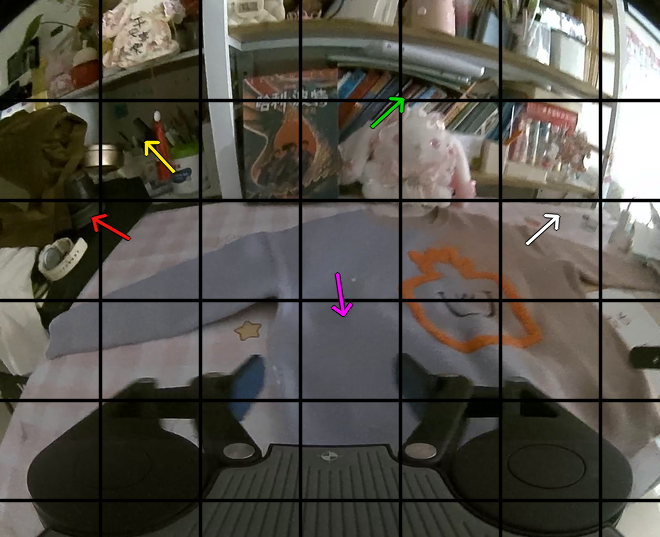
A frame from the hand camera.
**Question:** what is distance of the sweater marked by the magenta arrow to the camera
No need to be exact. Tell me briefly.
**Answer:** Somewhere near 285 mm.

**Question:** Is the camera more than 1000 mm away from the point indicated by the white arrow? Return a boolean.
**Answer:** false

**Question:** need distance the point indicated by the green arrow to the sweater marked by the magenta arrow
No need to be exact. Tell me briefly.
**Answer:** About 489 mm apart.

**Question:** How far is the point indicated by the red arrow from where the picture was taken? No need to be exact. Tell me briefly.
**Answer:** About 406 mm.

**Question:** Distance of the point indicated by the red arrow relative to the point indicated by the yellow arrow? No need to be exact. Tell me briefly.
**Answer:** approx 323 mm

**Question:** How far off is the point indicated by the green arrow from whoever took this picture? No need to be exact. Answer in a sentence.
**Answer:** The depth is 551 mm.

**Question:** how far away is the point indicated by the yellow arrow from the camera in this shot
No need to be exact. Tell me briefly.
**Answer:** Estimated at 627 mm.

